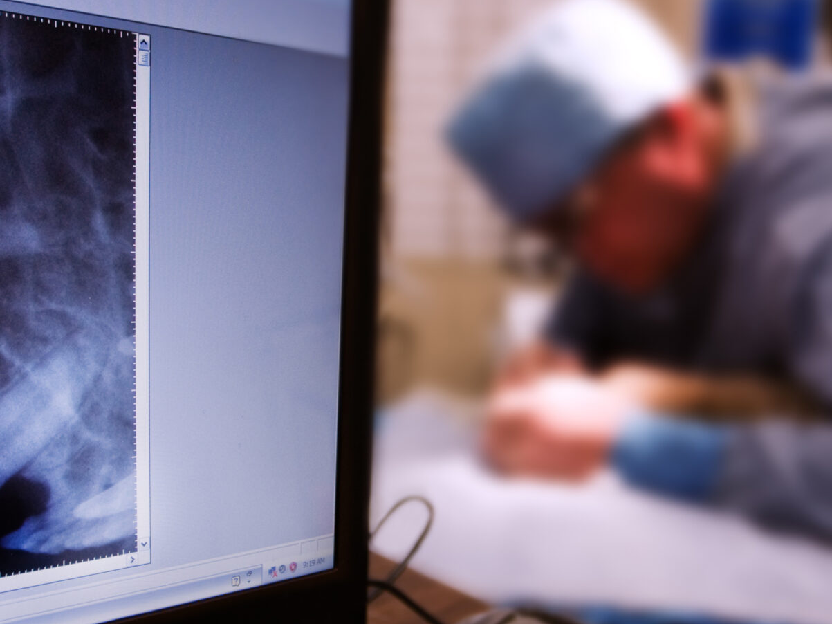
Along the viewing direction, how far away is the blue surgical cap located at (563, 99)?
[1] 911 mm
[2] 3769 mm
[3] 1853 mm
1
